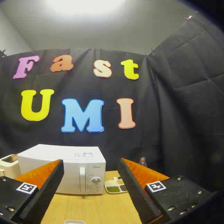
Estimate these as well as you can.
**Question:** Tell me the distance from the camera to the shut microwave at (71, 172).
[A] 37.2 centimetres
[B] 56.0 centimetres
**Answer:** A

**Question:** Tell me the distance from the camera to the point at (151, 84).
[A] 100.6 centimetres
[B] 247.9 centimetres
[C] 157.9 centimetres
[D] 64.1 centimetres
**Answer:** A

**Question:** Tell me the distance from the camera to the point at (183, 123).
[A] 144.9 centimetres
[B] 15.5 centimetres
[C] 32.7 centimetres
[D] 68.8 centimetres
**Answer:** D

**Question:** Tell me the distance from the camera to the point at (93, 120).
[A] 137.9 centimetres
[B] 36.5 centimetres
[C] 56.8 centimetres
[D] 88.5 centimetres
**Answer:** D

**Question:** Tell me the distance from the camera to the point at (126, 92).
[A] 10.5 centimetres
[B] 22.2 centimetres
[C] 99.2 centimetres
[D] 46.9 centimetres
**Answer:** C

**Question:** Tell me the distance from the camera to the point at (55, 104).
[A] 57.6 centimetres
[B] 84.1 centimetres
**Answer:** B

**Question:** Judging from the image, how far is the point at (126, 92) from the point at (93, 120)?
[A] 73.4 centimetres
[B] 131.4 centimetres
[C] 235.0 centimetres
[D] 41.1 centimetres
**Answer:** D

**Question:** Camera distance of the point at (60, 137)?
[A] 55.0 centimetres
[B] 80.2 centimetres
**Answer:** B

